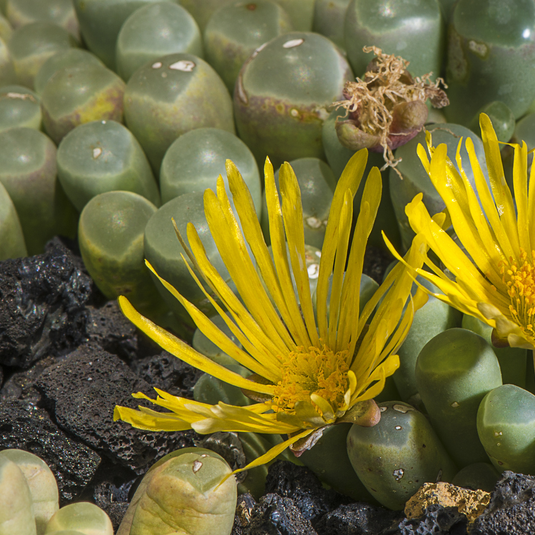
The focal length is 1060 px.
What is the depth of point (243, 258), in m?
0.150
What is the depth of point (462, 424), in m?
0.146
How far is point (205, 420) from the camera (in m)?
0.132
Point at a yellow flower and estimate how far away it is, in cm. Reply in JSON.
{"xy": [285, 315], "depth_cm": 15.2}
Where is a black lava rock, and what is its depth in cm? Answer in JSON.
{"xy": [96, 402], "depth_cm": 15.4}
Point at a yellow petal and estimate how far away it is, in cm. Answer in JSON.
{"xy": [187, 351], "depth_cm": 14.6}
